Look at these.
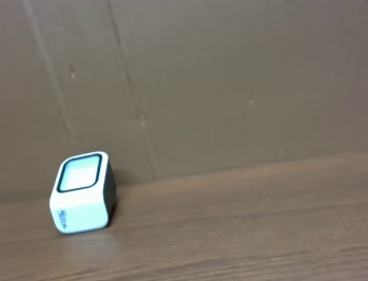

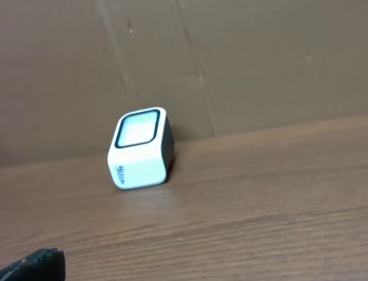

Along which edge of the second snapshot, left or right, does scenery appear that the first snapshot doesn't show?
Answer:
Left.
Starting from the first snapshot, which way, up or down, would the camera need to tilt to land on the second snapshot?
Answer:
Down.
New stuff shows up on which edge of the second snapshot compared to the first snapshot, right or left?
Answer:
Left.
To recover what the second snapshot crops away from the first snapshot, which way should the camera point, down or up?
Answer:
Up.
